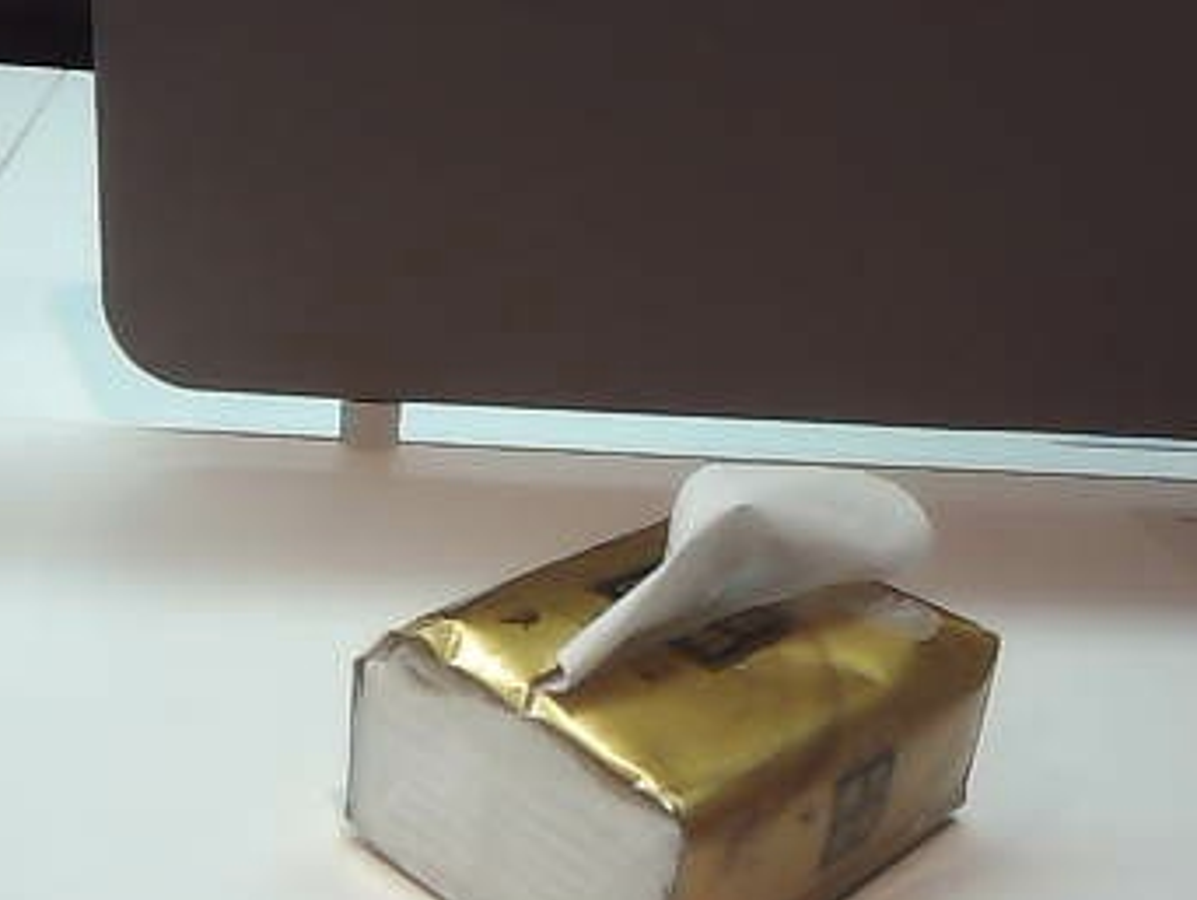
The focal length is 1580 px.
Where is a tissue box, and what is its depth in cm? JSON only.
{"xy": [642, 824], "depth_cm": 32.3}
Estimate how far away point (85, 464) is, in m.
0.59
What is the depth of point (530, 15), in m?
0.54
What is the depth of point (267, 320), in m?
0.59
